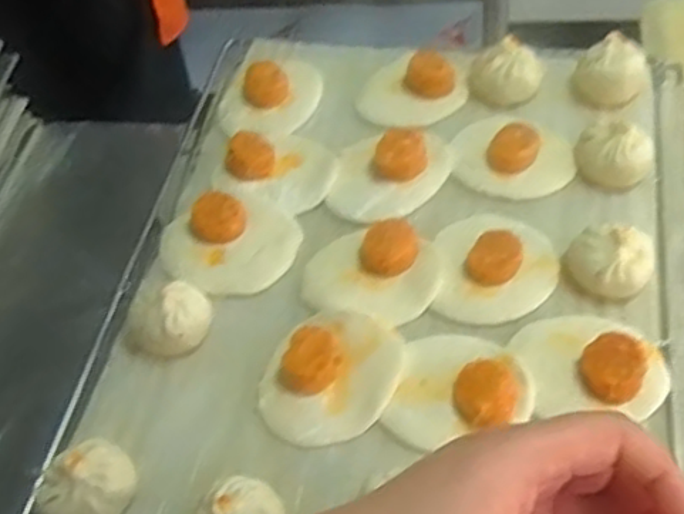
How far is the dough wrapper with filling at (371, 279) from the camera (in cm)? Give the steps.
Edges: (302, 274), (442, 274)
Physical size ≈ 10.1 cm
Size in pixels = 442 - 302 = 140 px
Focal length ≈ 810 px
Distance = focal length × physical size / size in pixels = 810 × 10.1 / 140 = 58.4 cm
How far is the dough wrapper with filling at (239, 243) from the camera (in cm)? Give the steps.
Edges: (159, 243), (301, 243)
Physical size ≈ 10.6 cm
Size in pixels = 301 - 159 = 142 px
Distance = focal length × physical size / size in pixels = 810 × 10.6 / 142 = 60.5 cm
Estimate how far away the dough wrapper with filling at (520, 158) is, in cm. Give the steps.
Edges: (450, 146), (576, 171)
Physical size ≈ 10.1 cm
Size in pixels = √((576 - 450)² + (171 - 146)²) = 128 px
Distance = focal length × physical size / size in pixels = 810 × 10.1 / 128 = 63.9 cm
